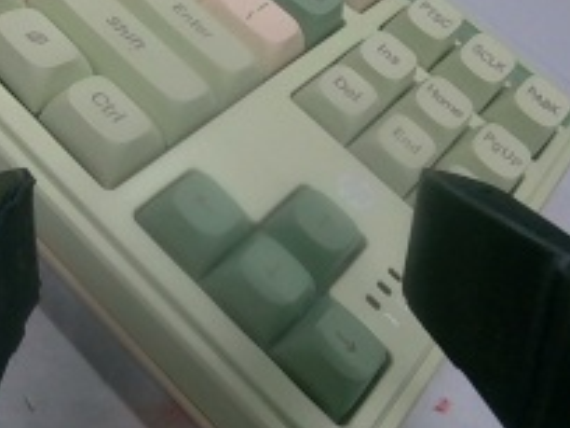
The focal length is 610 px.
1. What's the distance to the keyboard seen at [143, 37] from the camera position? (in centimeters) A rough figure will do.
approximately 14 cm
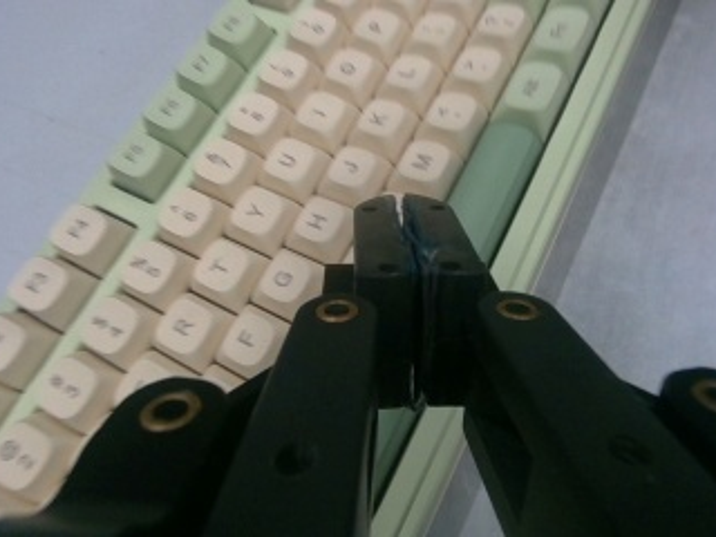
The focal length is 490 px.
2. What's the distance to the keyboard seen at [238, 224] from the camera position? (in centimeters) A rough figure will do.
approximately 14 cm
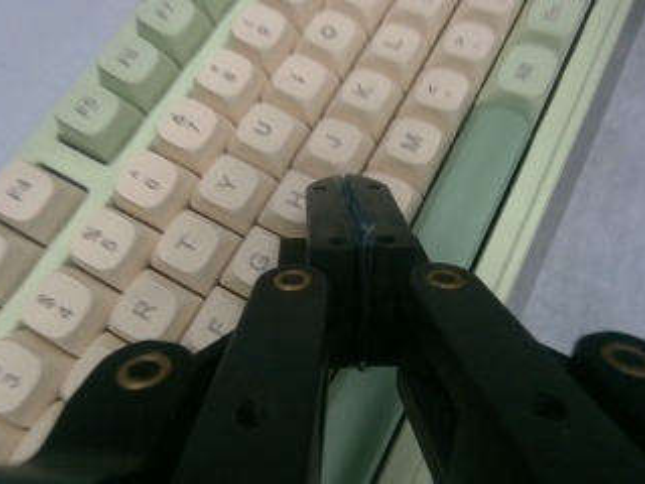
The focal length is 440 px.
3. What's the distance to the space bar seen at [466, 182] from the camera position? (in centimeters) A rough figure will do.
approximately 11 cm
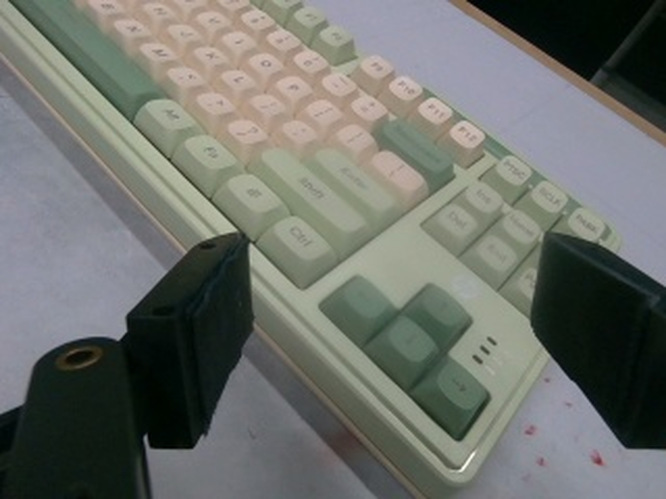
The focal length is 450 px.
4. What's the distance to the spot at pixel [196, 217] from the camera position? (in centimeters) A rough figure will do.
approximately 16 cm
